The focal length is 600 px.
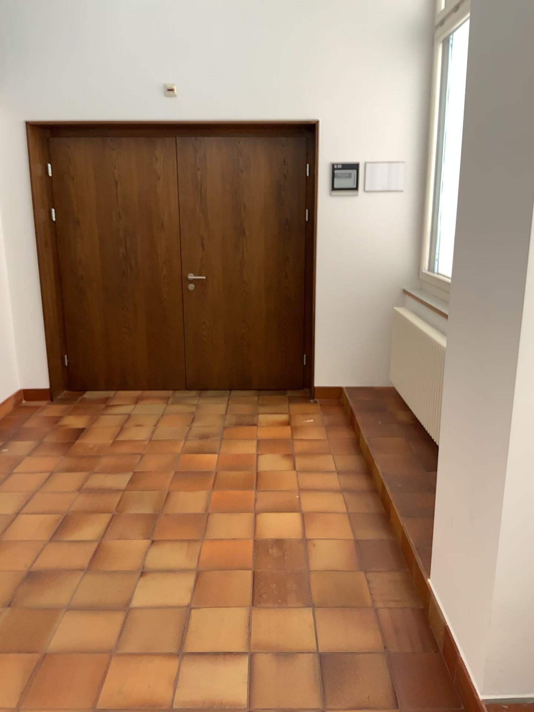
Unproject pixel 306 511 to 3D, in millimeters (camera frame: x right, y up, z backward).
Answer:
(214, -875, -3193)

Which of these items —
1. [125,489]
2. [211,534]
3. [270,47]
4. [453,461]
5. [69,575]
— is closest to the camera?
[453,461]

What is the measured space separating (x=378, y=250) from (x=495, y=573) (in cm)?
333

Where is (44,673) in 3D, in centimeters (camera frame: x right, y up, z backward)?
(-78, -114, -209)

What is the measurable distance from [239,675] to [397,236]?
3513mm

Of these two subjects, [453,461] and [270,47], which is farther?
[270,47]

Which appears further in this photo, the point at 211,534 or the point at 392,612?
the point at 211,534

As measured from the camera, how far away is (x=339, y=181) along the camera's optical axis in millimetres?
4594

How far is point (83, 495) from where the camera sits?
3352 millimetres

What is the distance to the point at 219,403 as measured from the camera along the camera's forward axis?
4.89 m

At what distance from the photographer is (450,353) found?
6.29 feet

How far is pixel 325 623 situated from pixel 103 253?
3613 mm

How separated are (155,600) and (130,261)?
10.4ft

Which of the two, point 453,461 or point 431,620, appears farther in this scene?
point 431,620

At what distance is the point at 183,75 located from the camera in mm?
4426

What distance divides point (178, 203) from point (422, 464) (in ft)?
9.35

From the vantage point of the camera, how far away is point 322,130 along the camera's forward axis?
14.8ft

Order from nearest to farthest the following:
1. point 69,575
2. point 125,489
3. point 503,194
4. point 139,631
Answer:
point 503,194, point 139,631, point 69,575, point 125,489

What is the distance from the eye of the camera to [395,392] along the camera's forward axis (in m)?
4.70

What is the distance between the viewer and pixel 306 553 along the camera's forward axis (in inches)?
111

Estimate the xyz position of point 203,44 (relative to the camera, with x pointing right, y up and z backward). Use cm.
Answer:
(-46, 223, -439)

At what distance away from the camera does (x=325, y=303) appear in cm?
480

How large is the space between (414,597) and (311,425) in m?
2.00
